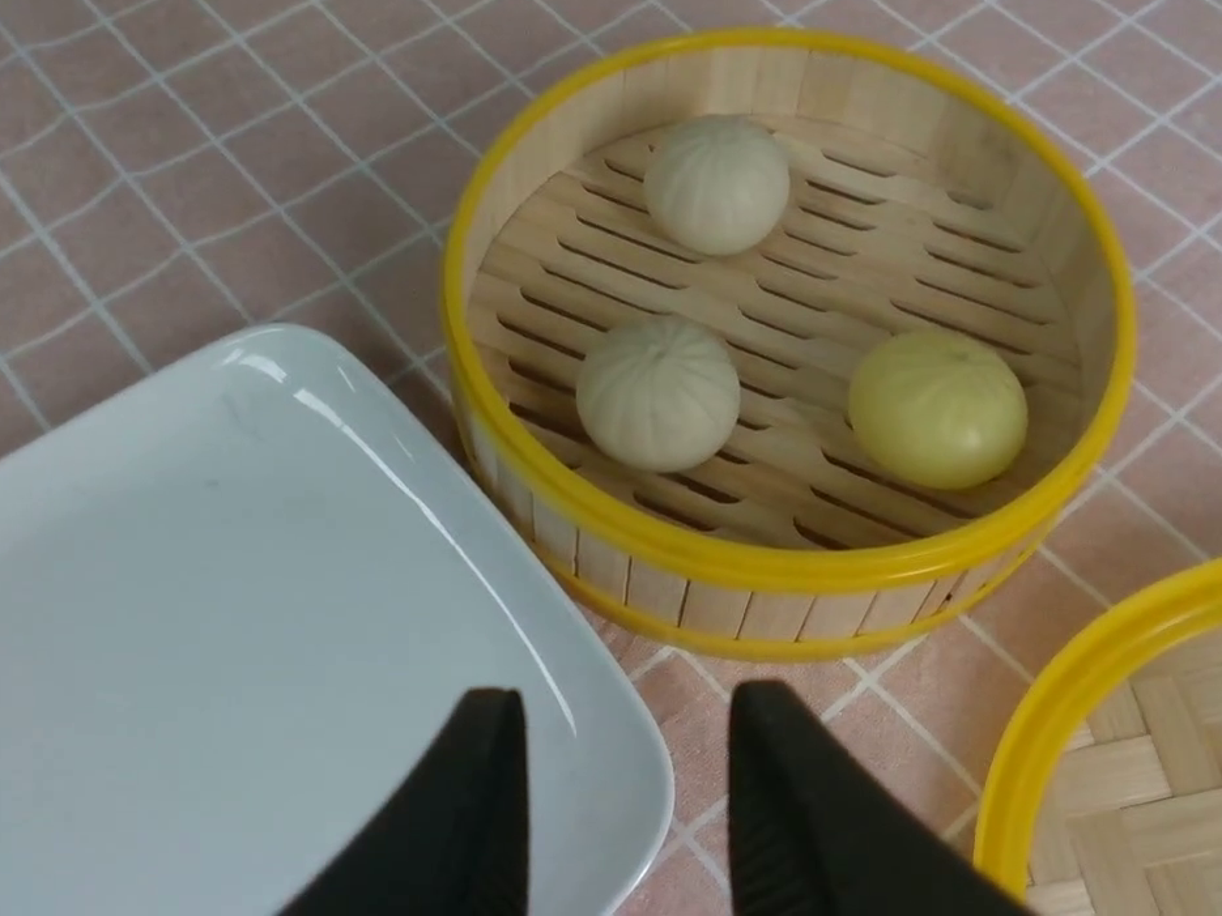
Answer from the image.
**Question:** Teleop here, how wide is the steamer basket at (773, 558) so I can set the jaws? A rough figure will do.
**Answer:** About 22 centimeters

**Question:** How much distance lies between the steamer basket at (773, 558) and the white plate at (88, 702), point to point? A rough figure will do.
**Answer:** About 22 centimeters

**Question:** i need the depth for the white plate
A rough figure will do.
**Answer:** About 38 centimeters

